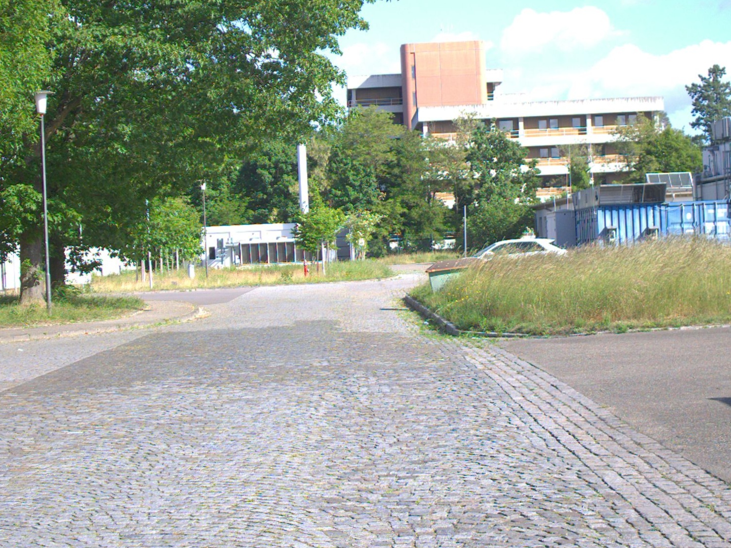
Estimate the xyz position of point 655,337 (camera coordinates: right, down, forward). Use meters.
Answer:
(4.42, 0.96, 25.81)

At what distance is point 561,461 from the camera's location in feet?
39.3

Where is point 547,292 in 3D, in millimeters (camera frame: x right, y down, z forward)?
(3140, 318, 29275)

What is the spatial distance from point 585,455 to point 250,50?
32202 mm

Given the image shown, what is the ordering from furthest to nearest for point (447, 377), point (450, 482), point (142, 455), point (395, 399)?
1. point (447, 377)
2. point (395, 399)
3. point (142, 455)
4. point (450, 482)

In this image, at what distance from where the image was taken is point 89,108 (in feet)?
147

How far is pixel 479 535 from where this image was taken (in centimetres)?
905

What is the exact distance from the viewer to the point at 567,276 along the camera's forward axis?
1178 inches

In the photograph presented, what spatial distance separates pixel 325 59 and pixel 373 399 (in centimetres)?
2522

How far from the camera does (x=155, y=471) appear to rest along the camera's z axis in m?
11.8

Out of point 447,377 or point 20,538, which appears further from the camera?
point 447,377

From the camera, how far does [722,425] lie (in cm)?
1369

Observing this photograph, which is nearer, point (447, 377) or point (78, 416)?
point (78, 416)

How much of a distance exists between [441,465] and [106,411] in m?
5.26

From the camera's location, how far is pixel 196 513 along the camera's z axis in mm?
9935

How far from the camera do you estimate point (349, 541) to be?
899 cm

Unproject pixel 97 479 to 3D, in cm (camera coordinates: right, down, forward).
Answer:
(-184, 140, 1152)

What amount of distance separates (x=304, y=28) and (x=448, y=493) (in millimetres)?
33931

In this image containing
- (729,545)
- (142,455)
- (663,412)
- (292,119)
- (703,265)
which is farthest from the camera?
(292,119)

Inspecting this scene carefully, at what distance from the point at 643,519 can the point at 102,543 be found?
298cm

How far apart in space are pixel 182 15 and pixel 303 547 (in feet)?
130

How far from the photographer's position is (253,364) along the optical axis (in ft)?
75.1

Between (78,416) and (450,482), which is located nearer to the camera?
(450,482)
